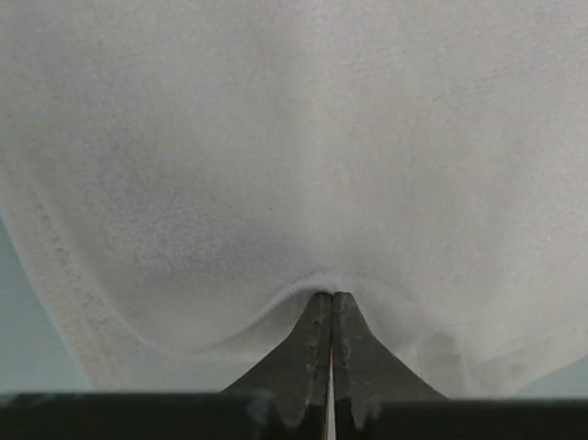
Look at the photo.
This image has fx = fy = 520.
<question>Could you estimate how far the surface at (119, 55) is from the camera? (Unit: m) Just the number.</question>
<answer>0.116</answer>
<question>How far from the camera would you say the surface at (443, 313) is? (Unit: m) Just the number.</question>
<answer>0.183</answer>
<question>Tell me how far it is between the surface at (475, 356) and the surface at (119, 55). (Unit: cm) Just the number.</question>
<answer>16.8</answer>
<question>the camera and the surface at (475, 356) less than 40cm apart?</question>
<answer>Yes</answer>
